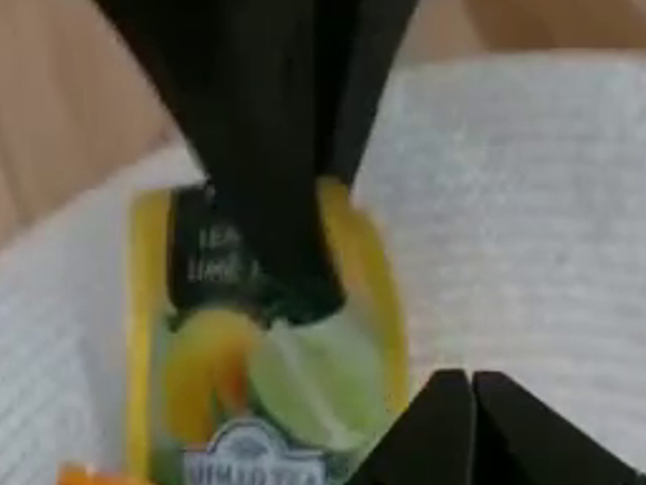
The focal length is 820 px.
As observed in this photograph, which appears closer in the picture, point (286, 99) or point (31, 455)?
point (286, 99)

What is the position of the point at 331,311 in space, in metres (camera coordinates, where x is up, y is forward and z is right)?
(-0.014, 0.171, 0.002)

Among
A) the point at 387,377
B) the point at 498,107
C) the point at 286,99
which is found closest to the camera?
the point at 286,99

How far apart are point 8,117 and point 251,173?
4.52 inches

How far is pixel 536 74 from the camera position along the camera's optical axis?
19.3 centimetres

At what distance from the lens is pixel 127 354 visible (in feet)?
0.622

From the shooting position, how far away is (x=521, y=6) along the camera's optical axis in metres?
0.203

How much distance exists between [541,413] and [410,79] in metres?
0.127

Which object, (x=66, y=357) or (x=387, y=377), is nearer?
(x=387, y=377)

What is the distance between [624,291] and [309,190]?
0.071 meters

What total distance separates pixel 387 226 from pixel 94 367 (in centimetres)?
7.4

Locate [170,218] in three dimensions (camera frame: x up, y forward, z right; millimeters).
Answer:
(5, 194, -35)

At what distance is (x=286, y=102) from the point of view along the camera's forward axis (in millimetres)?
135

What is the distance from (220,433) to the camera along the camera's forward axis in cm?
17.3

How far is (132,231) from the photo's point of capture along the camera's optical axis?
0.199 metres

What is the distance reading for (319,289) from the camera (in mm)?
169

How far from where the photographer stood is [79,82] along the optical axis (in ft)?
0.751

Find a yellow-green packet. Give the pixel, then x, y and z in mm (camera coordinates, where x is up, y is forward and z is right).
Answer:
(258, 375), at (-28, 174, -13)
